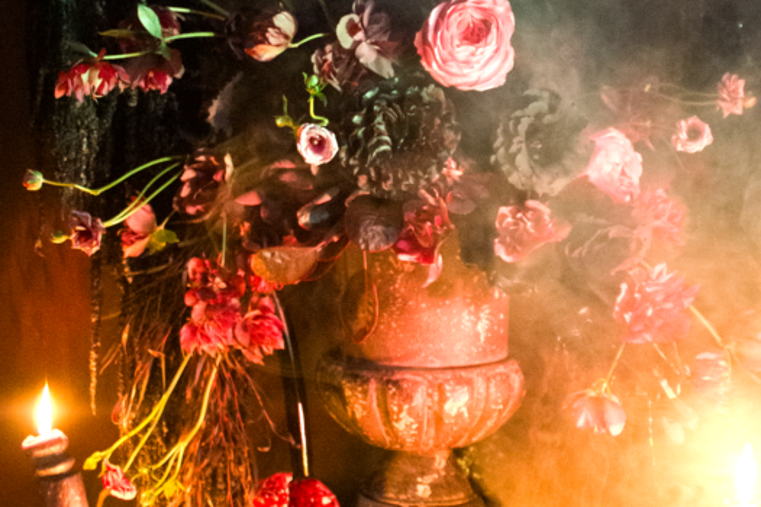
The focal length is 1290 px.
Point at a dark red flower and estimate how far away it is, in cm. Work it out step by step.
Position in the image: (654, 304)
Opposite edges: (624, 336), (684, 280)
Span in the image = √((684 - 624)² + (336 - 280)²) = 82 px
Physical span ≈ 7.4 cm
Depth = focal length · physical span / span in the image = 1290 · 7.4 / 82 = 116.4 cm
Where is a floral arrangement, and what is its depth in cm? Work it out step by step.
Position in the image: (355, 197)
Opposite edges: (135, 290), (738, 76)
Span in the image = √((738 - 135)² + (290 - 76)²) = 640 px
Physical span ≈ 58.0 cm
Depth = focal length · physical span / span in the image = 1290 · 58.0 / 640 = 116.9 cm
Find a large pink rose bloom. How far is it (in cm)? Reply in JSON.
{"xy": [468, 41], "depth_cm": 110.2}
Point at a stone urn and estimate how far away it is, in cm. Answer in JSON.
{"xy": [419, 409], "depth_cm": 115.6}
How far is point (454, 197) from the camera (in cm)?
112.0
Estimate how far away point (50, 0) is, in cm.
138.0
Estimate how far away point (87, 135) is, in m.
1.37
